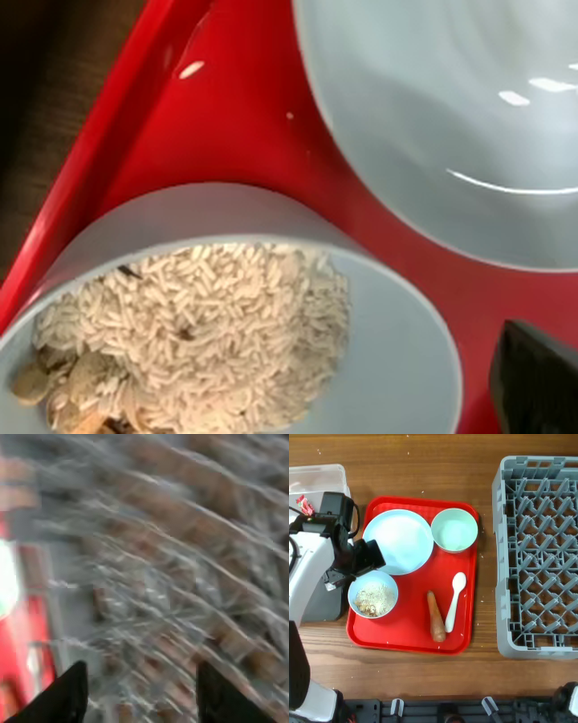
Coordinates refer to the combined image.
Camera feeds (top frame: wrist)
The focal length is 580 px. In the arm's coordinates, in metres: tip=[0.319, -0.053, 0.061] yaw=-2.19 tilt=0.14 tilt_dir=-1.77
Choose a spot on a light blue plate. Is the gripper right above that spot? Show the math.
Light blue plate: at (541, 20)
Spot straight below the gripper: (191, 228)
Error right in the image ~ 0.097 m
Error up in the image ~ 0.040 m
Image right, in the arm's axes = (cos(yaw), sin(yaw)) = (cos(-2.19), sin(-2.19)) = (-0.580, -0.814)
Image up, in the arm's axes = (-sin(yaw), cos(yaw)) = (0.814, -0.580)
Move = error right * image right + error up * image up = 0.097 * (-0.580, -0.814) + 0.040 * (0.814, -0.580) = (-0.024, -0.102) m
New position = tip + move = (0.319, -0.053) + (-0.024, -0.102) = (0.295, -0.155) m
Distance to move = sqrt((-0.024)**2 + (-0.102)**2) = 0.105 m
Lined up (within 0.02 m)? 0.105 >= 0.02, so no
